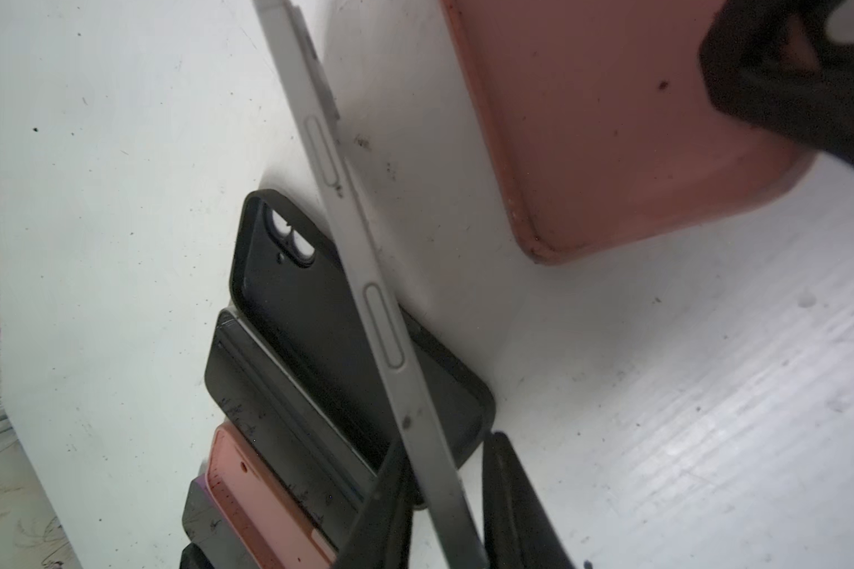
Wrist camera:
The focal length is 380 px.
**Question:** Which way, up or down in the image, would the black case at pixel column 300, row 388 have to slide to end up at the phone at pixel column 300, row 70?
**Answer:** up

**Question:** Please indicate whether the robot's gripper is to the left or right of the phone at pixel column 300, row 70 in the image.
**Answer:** right

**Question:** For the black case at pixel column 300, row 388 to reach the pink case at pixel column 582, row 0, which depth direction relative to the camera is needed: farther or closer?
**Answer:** closer

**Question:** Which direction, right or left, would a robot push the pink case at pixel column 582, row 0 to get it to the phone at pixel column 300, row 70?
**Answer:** left

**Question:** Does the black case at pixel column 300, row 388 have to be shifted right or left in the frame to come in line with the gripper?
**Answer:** right

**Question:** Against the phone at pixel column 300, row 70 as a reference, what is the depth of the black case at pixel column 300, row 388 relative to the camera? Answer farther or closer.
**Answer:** farther

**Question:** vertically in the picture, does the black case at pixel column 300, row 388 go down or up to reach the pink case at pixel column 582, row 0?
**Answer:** up

